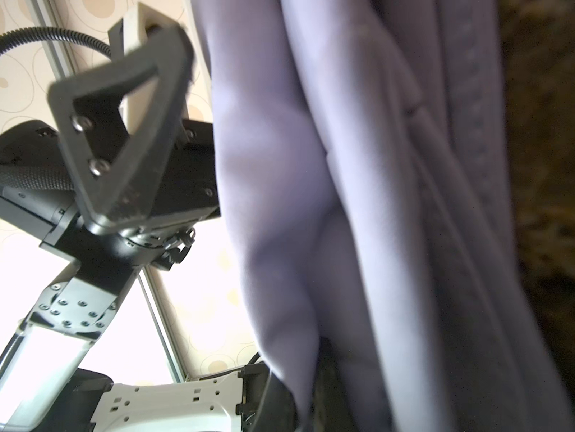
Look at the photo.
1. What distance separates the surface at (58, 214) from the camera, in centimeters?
Roughly 18.6 cm
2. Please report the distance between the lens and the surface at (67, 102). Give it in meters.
Roughly 0.106 m
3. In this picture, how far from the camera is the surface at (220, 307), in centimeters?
Roughly 70.0 cm
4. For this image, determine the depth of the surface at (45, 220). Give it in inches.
Roughly 7.5 in
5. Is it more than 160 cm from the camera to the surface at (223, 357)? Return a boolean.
False
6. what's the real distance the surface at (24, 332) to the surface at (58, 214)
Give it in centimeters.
Roughly 11.7 cm
